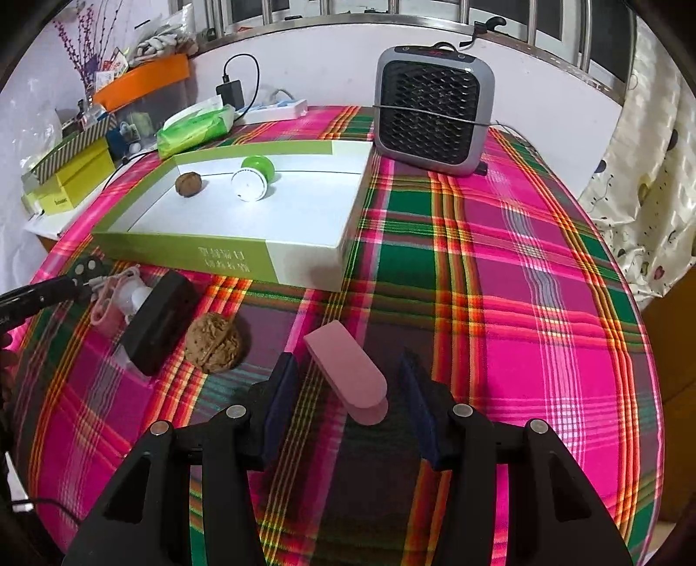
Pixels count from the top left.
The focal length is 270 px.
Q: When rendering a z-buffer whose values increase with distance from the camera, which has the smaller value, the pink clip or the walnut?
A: the pink clip
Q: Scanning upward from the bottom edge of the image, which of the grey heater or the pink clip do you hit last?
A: the grey heater
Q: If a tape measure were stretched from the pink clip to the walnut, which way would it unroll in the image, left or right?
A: left
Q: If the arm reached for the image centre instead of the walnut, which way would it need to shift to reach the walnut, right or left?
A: left
